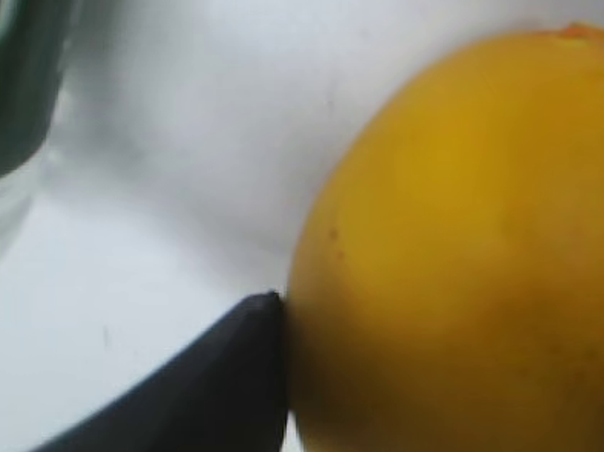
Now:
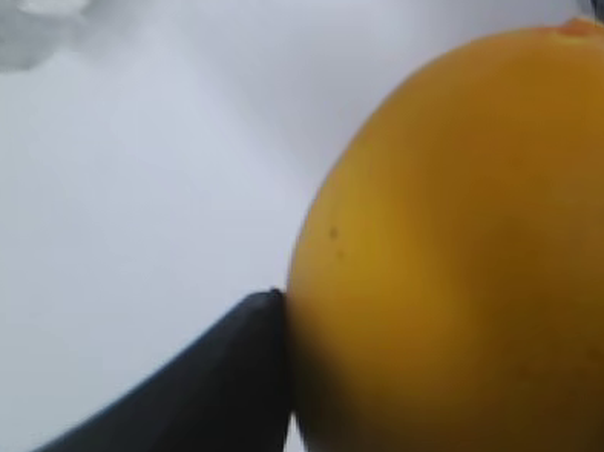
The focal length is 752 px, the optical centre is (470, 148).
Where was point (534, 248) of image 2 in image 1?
moved
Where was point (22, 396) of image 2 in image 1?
out of view
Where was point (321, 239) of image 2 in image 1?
moved
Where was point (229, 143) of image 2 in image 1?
hidden
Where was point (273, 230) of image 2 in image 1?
hidden
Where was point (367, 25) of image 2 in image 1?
hidden
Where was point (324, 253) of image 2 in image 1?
moved
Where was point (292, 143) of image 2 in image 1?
hidden
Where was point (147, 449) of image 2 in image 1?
on the gripper
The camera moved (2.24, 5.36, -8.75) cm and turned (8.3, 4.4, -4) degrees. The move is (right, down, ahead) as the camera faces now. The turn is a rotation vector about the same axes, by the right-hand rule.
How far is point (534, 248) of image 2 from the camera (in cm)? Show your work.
In image 1: it moved, so can't triangulate
Depth by eye ≈ 9.2 cm
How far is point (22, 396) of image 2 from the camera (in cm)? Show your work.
In image 1: out of view, so can't triangulate
Depth by eye ≈ 24.8 cm
